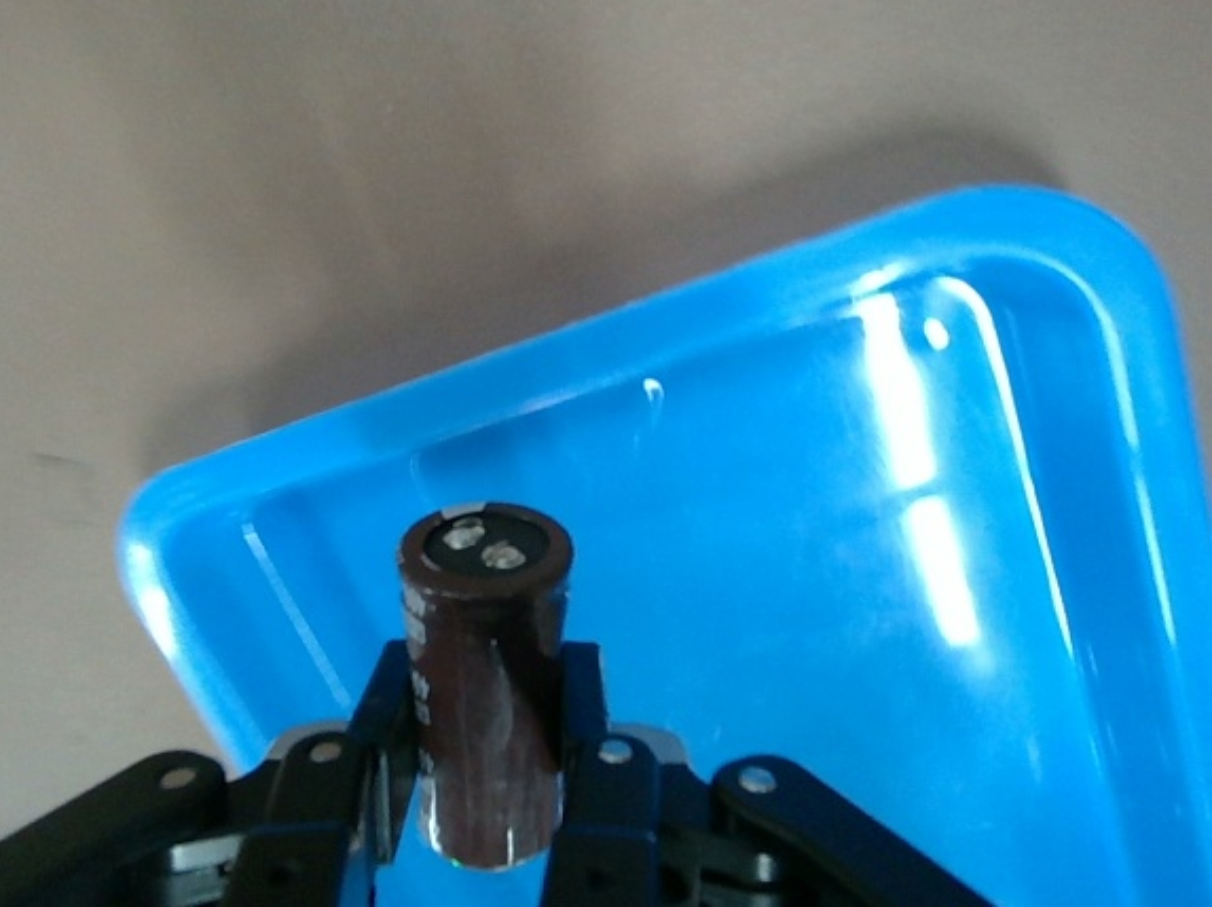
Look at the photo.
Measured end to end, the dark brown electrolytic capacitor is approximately 6.3 cm.
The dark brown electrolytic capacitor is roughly 2.4 cm across.
